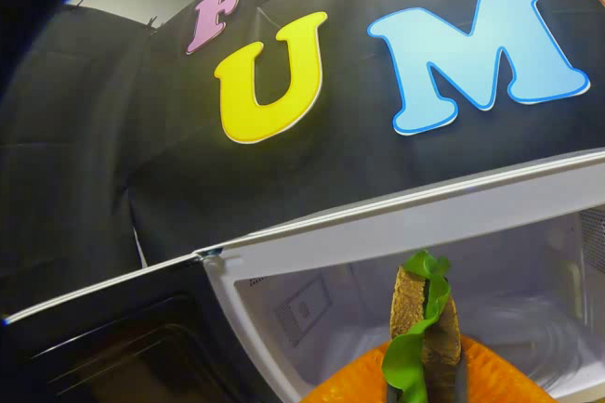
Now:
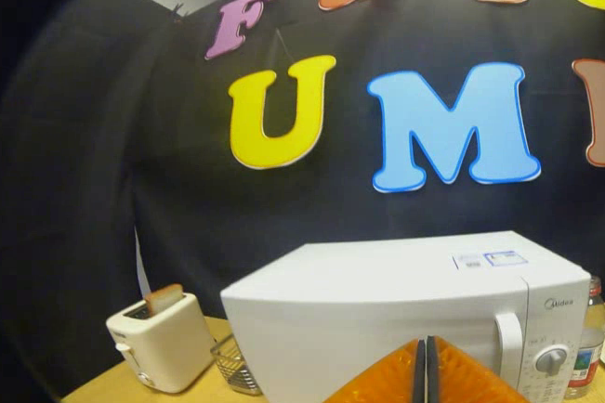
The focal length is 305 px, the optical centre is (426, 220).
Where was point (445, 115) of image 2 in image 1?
[464, 40]
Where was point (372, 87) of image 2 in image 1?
[373, 30]
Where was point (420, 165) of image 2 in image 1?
[448, 96]
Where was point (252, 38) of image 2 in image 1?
[232, 22]
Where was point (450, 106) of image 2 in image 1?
[467, 31]
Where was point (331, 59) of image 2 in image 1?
[321, 15]
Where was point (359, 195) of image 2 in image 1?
[374, 152]
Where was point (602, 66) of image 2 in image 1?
out of view
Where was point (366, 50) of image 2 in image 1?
[358, 2]
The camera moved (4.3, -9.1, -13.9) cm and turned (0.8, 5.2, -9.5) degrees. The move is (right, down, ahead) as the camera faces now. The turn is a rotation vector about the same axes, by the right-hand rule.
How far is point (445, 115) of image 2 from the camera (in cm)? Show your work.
Match in image 1: (464, 40)
Lens distortion: too large to triangulate
Depth ≈ 59.7 cm
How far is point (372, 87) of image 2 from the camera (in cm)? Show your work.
Match in image 1: (373, 30)
Lens distortion: too large to triangulate
Depth ≈ 60.9 cm
